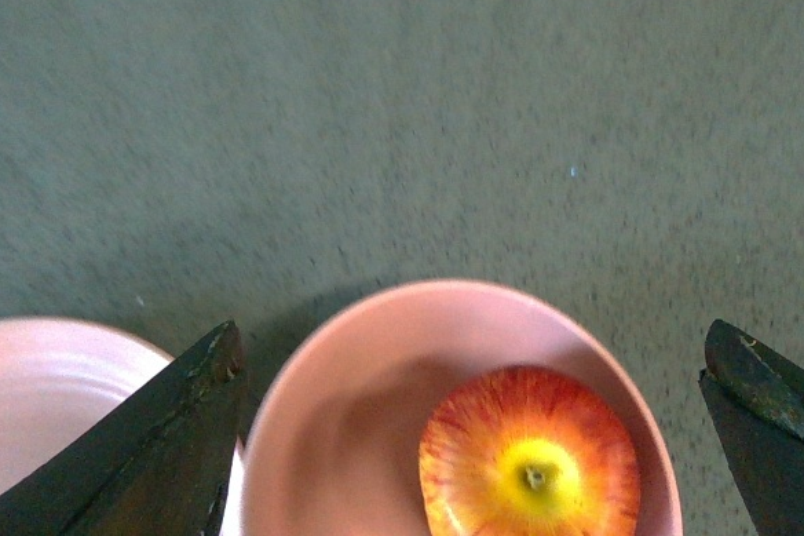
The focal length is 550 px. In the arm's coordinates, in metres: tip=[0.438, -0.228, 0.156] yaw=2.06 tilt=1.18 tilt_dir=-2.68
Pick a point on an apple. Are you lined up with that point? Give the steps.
Apple: at (529, 467)
Going straight down, the gripper lands at: (417, 451)
Offset right in the picture ≈ 0.032 m
Offset up in the picture ≈ -0.007 m
Picture right, in the arm's axes = (cos(yaw), sin(yaw)) = (cos(2.06), sin(2.06)) = (-0.470, 0.883)
Picture up, in the arm's axes = (-sin(yaw), cos(yaw)) = (-0.883, -0.470)
Move = offset right × picture right + offset up × picture up = 0.032 × (-0.470, 0.883) + (-0.007) × (-0.883, -0.470) = (-0.009, 0.032) m
Target = tip + move = (0.438, -0.228) + (-0.009, 0.032) = (0.429, -0.196) m
Length of the move = √((-0.009)² + 0.032²) = 0.033 m
Lined up (within 0.02 m)? 0.033 ≥ 0.02, so no
